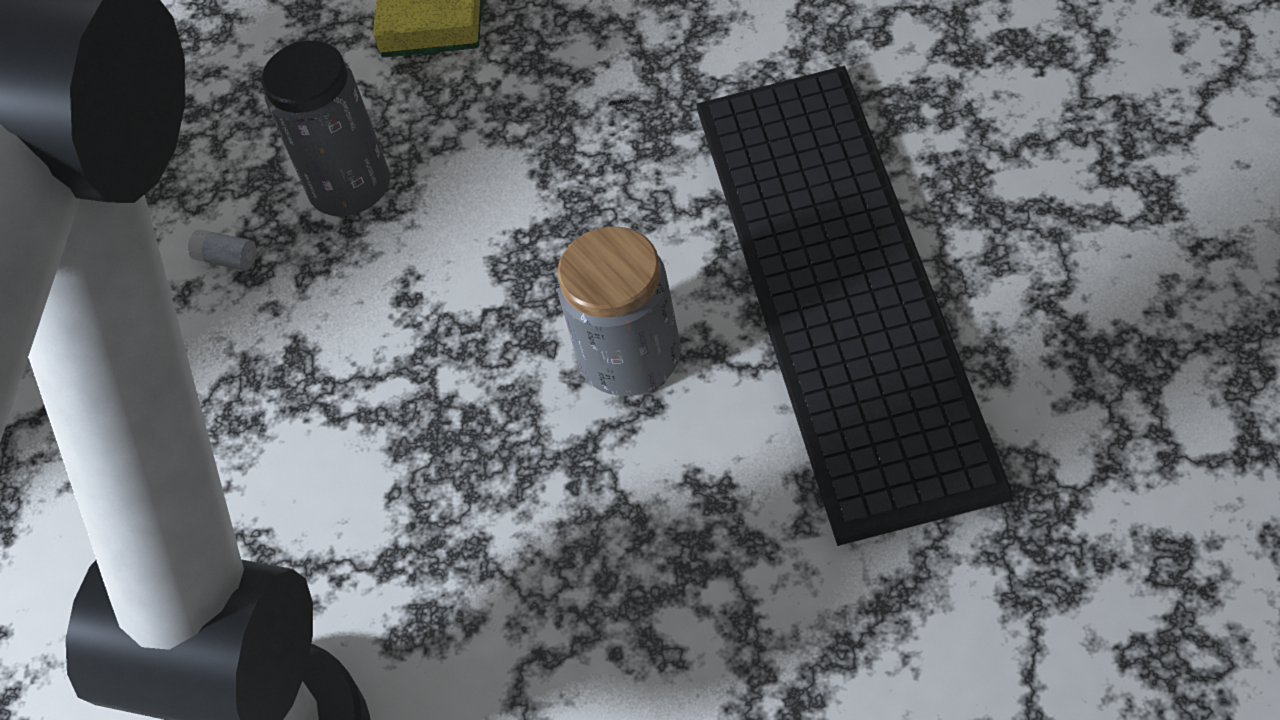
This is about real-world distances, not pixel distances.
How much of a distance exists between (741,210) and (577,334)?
20.4 cm

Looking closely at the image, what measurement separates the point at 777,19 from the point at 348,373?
19.39 inches

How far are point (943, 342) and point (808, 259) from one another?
13.1 cm

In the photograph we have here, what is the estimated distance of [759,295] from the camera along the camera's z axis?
1.44 metres

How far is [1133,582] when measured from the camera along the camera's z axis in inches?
50.47

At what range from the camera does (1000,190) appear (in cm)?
148.6

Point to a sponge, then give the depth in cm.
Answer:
(426, 26), 163.0 cm

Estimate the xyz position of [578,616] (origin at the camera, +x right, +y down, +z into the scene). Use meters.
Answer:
(-0.044, 0.183, 1.324)

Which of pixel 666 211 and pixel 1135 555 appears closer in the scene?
pixel 1135 555

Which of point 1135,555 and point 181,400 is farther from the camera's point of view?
point 1135,555

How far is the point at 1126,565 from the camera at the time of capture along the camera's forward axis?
129.0 centimetres

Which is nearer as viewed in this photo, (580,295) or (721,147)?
(580,295)

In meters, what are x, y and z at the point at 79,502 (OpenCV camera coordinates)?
(-0.315, 0.080, 1.042)

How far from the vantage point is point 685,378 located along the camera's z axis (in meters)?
1.43

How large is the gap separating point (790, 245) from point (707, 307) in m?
0.08

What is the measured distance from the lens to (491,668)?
131.0cm

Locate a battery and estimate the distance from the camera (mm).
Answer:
(222, 249), 1528 mm

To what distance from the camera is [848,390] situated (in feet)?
4.53

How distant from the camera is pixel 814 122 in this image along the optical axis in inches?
60.20
